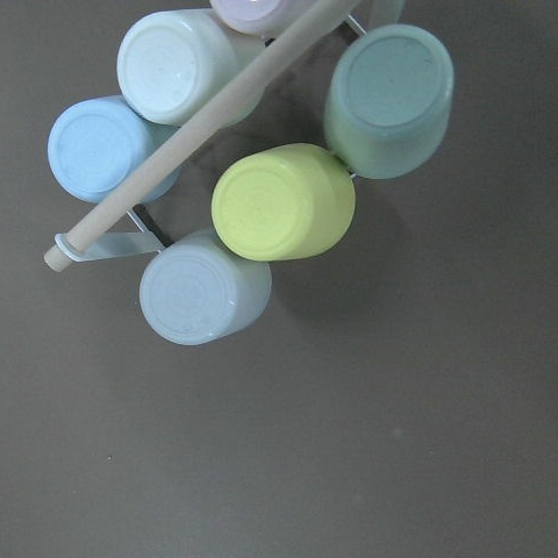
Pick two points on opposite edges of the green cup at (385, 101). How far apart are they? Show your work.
Physical size ≈ 6.0 cm
Opposite edges: (328, 93), (450, 110)
Size in the image = √((450 − 328)² + (110 − 93)²) = 123 px
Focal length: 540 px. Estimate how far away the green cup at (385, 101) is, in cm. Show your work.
Distance from the camera = focal length × physical size / size in the image = 540 × 6.0 / 123 = 26.3 cm
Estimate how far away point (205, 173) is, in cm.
44.9
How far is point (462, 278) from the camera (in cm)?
41.1
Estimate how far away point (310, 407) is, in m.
0.447
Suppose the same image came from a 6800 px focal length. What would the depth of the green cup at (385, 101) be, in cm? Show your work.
Distance from the camera = focal length × physical size / size in the image = 6800 × 6.0 / 123 = 331.7 cm
